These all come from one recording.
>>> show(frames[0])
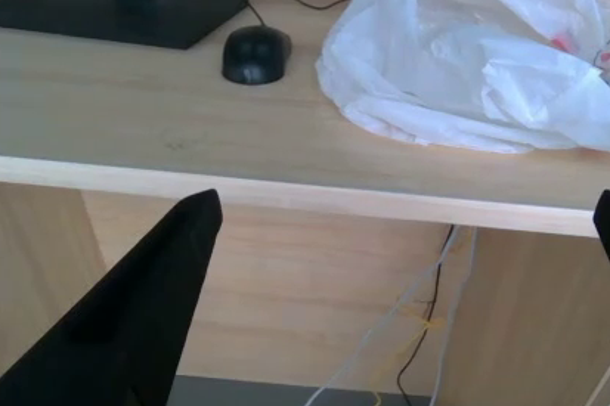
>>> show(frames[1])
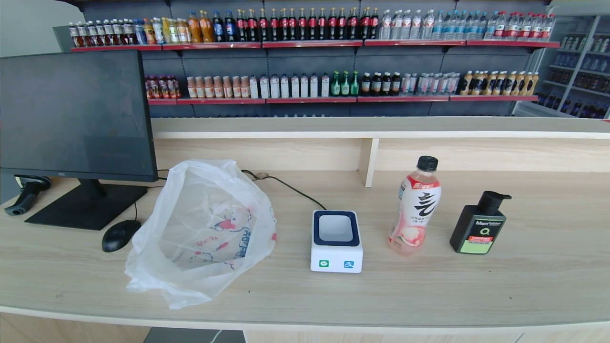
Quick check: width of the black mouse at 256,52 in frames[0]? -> The width across the black mouse at 256,52 in frames[0] works out to 46 mm.
